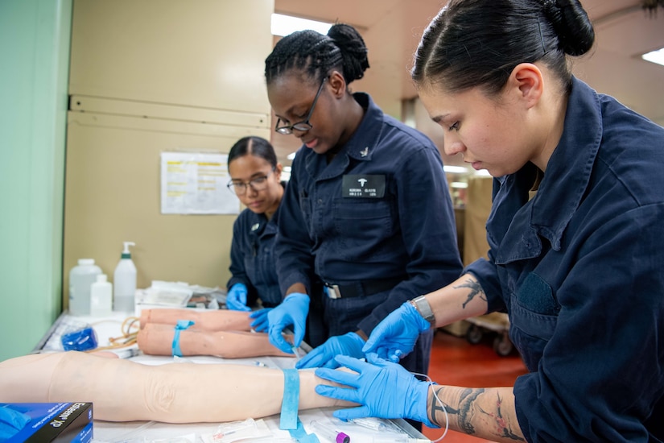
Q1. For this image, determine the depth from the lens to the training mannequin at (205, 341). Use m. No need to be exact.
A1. About 1.15 m.

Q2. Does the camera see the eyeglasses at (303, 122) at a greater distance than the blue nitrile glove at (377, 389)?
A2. Yes.

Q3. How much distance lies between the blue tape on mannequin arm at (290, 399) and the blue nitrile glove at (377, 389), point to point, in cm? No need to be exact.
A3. About 15 cm.

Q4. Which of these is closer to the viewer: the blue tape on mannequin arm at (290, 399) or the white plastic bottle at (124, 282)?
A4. The blue tape on mannequin arm.

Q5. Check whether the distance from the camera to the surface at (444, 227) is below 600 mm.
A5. No.

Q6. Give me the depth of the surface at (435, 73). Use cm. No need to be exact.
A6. About 78 cm.

